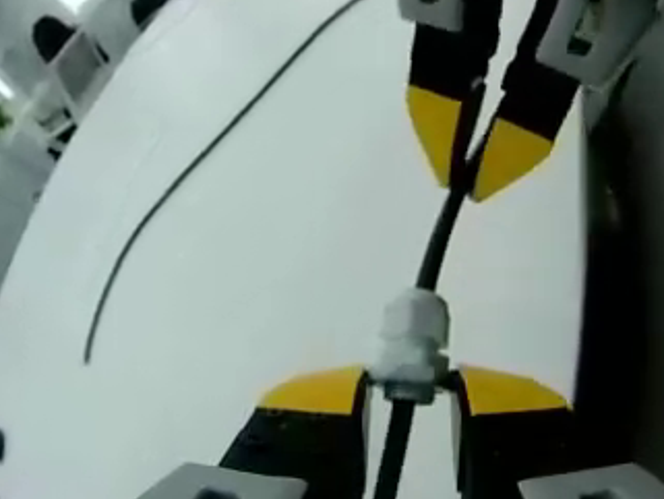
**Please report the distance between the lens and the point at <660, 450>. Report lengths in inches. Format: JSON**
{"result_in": 5.8}

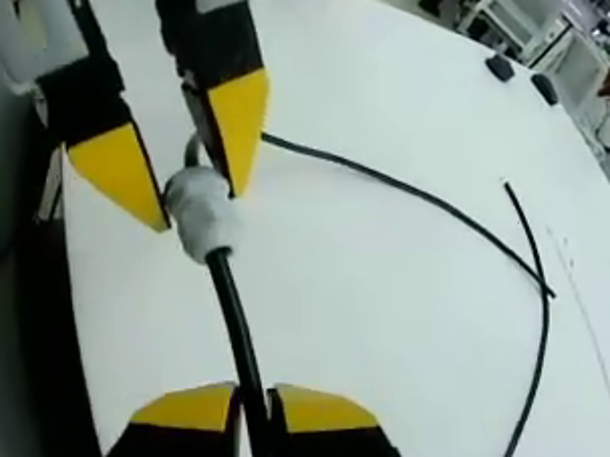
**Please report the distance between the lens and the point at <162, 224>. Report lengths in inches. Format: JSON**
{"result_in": 5.1}

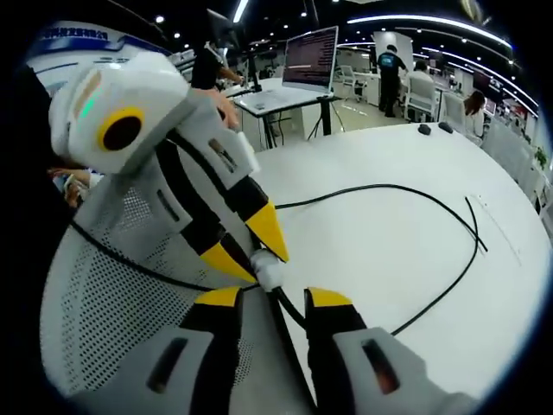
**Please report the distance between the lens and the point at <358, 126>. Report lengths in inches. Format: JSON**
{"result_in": 100.4}

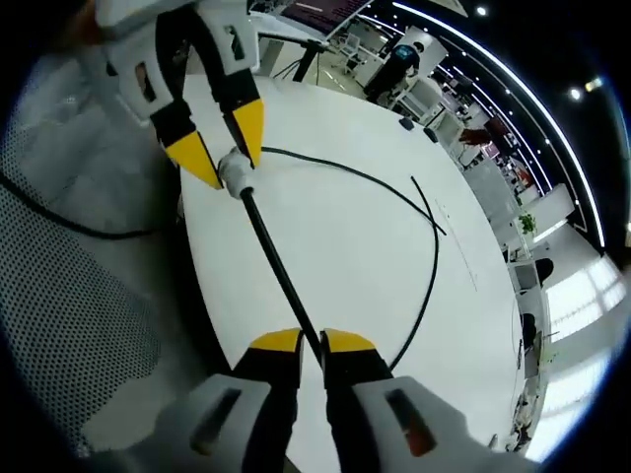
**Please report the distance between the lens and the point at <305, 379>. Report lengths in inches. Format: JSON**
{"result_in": 7.2}

